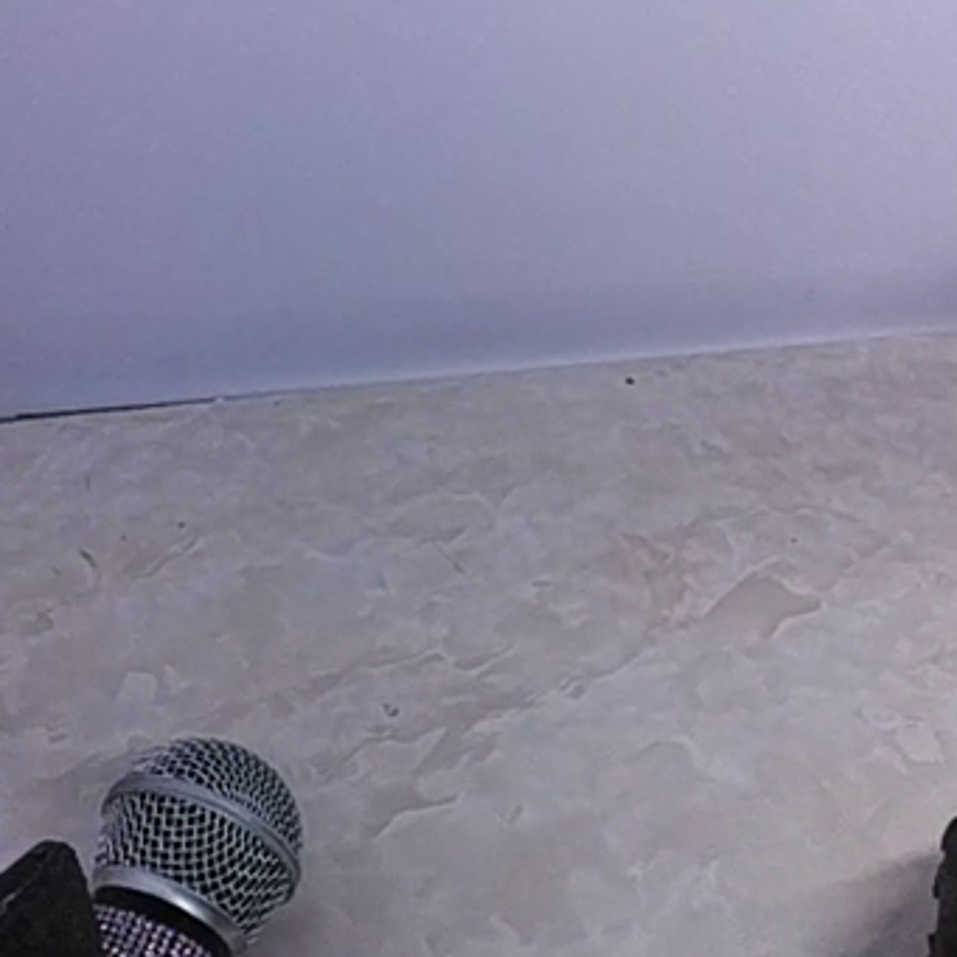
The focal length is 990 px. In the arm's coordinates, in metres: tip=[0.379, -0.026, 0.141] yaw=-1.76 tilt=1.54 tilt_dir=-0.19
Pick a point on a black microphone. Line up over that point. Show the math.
Black microphone: at (200, 846)
Where the gripper would land: below the picture
Gap right in the picture: about -0.070 m
Gap up in the picture: about 0.071 m
Picture right, in the arm's axes = (cos(yaw), sin(yaw)) = (cos(-1.76), sin(-1.76)) = (-0.188, -0.982)
Picture up, in the arm's axes = (-sin(yaw), cos(yaw)) = (0.982, -0.188)
Move = gap right * picture right + gap up * picture up = -0.070 * (-0.188, -0.982) + 0.071 * (0.982, -0.188) = (0.083, 0.055) m
Goal = tip + move = (0.379, -0.026) + (0.083, 0.055) = (0.462, 0.029) m
Distance to move = sqrt(0.083^2 + 0.055^2) = 0.100 m
Already lined up (within 0.02 m)? 0.100 >= 0.02, so no
